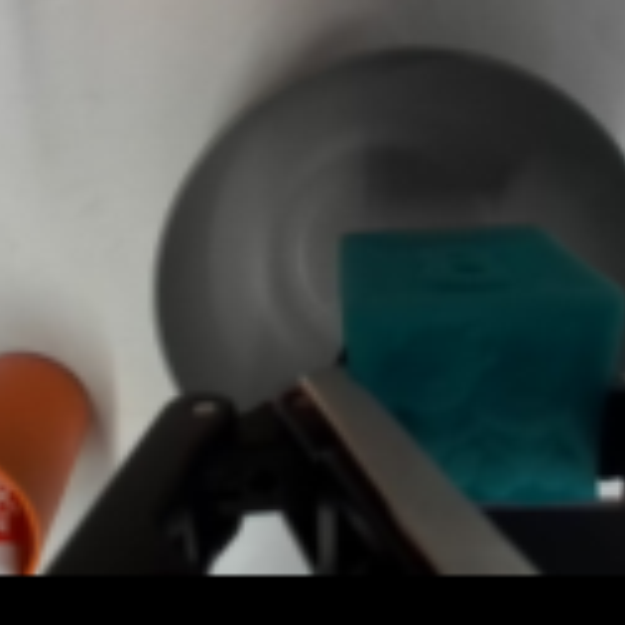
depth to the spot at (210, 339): 23.4 cm
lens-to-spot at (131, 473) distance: 9.4 cm
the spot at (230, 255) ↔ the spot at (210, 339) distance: 3.4 cm
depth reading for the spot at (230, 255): 23.9 cm
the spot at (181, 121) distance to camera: 24.2 cm
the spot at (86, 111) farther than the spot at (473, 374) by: 12.5 cm
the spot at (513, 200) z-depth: 23.9 cm
